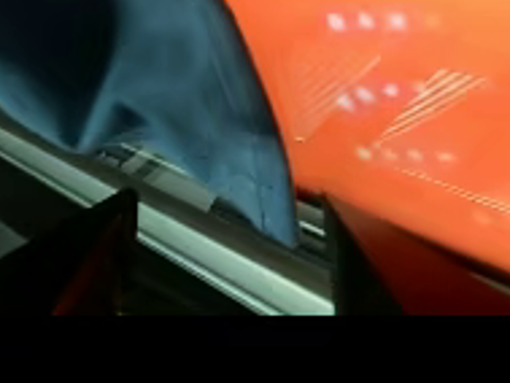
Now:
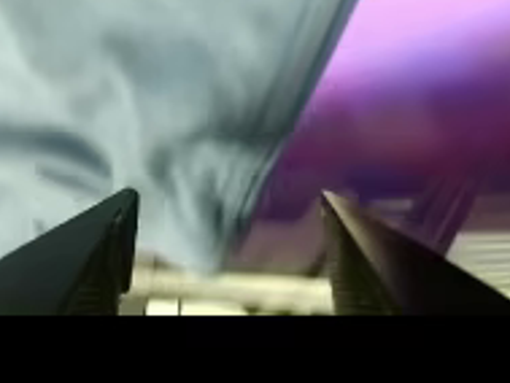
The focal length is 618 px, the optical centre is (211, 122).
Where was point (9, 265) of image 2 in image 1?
on the gripper
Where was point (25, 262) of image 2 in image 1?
on the gripper
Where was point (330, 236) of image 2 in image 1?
on the gripper
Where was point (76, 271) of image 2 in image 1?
on the gripper
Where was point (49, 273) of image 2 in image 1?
on the gripper
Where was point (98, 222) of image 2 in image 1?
on the gripper
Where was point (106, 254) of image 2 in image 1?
on the gripper
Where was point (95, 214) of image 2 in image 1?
on the gripper
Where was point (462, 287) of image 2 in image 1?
on the gripper
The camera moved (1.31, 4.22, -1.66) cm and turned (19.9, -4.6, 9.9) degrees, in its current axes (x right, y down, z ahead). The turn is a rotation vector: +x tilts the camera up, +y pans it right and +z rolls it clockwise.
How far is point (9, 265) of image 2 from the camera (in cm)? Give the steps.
Same point in image 1: it moves with the camera, so can't triangulate
Depth by eye ≈ 11.3 cm
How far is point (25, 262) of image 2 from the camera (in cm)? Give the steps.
Same point in image 1: it moves with the camera, so can't triangulate
Depth by eye ≈ 11.4 cm
